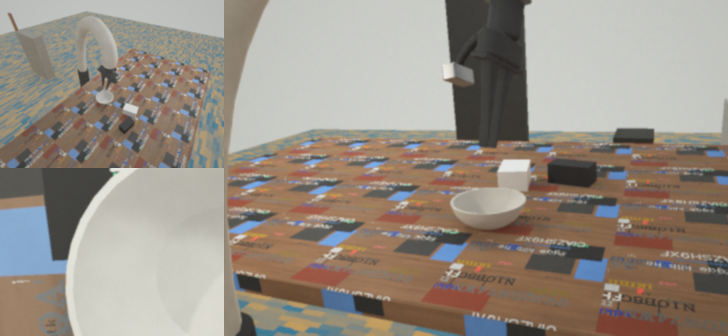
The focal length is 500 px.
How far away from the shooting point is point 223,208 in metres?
0.20

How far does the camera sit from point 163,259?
0.695 feet

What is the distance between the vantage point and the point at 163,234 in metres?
0.21

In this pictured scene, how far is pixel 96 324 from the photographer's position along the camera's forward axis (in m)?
0.20
